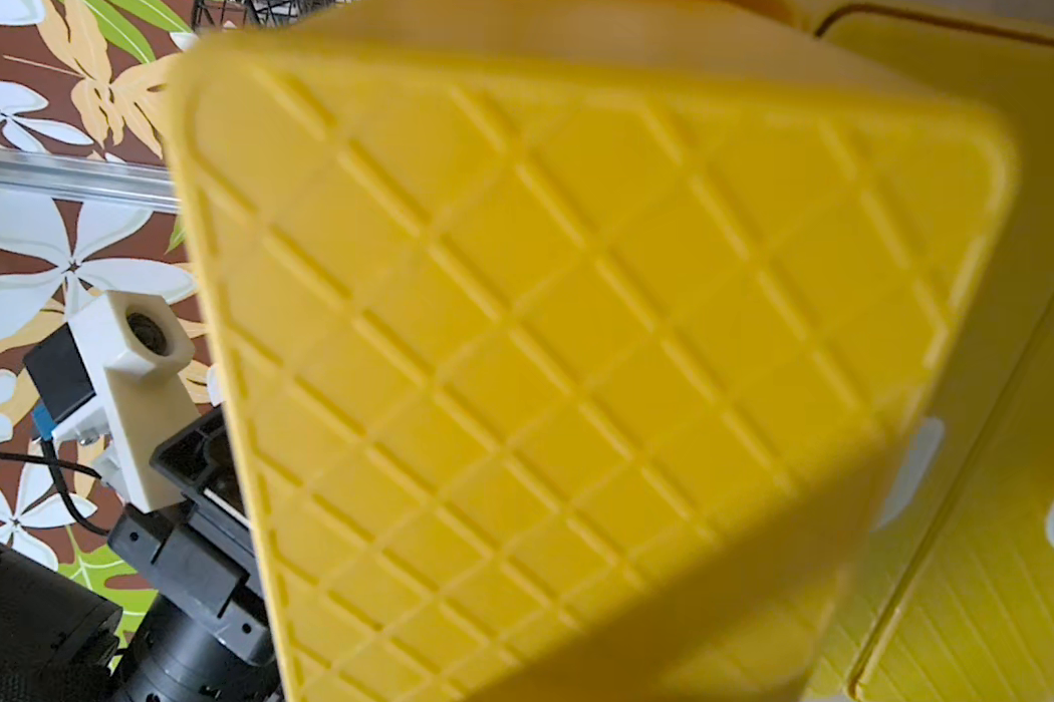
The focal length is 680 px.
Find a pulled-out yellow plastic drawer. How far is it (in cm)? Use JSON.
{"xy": [591, 241], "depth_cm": 6.1}
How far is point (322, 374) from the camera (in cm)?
6.8
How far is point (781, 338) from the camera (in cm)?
6.7
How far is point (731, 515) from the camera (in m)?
0.079
